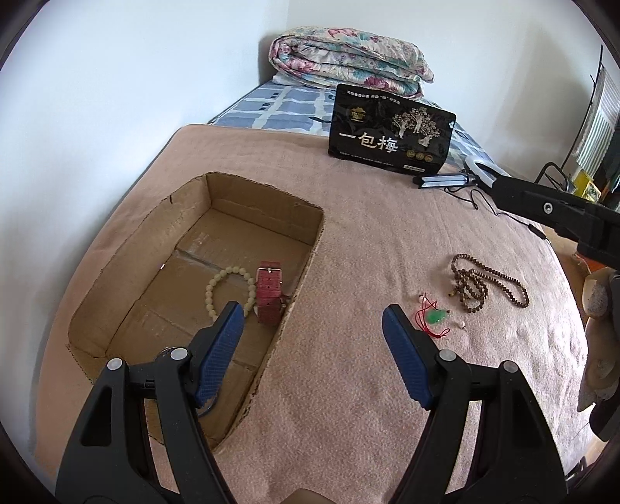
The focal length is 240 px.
1. How far back from the lens is the point at (269, 380)? Give it in centimeters.
18.7
2. how far away is the point at (437, 292) from the camera in this shot
Give it in centimeters.
26.7
3. Which sits in front relative to the camera, the point at (258, 61) or the point at (134, 351)?
point at (134, 351)
